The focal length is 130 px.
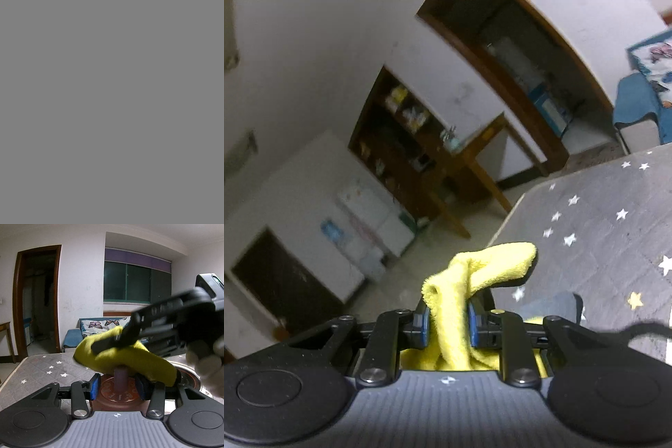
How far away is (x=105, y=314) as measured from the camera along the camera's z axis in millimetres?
2390

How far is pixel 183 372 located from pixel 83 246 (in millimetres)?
2423

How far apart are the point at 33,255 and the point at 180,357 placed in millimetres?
2931

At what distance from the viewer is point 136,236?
2033 mm

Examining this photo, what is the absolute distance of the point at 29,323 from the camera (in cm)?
297.7

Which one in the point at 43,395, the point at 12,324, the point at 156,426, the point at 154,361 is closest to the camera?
the point at 156,426

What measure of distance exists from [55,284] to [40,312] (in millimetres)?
2136

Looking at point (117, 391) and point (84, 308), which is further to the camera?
point (84, 308)

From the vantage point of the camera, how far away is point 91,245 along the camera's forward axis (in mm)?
1897

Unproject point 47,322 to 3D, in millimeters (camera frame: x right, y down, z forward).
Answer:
(-2025, -459, 3681)

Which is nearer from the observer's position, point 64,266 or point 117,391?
point 117,391

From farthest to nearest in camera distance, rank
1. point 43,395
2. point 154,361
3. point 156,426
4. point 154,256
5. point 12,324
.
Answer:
point 154,256
point 12,324
point 154,361
point 43,395
point 156,426

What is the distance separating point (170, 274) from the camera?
10.234 feet

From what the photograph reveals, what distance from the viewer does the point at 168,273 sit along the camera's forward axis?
3.103 metres

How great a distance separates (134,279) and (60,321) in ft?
6.622

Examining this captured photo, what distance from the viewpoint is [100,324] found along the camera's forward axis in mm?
2022

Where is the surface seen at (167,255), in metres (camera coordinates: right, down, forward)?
(1.414, -2.178, 2.682)

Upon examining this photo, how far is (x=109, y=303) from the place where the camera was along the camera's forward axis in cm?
272.4

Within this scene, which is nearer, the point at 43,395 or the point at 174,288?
the point at 43,395

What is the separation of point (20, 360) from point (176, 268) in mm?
4333

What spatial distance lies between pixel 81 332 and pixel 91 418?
1.943m

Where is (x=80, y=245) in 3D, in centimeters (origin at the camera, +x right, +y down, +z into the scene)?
(-59.7, -166.2, 184.5)

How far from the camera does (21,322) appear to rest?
2.043 m
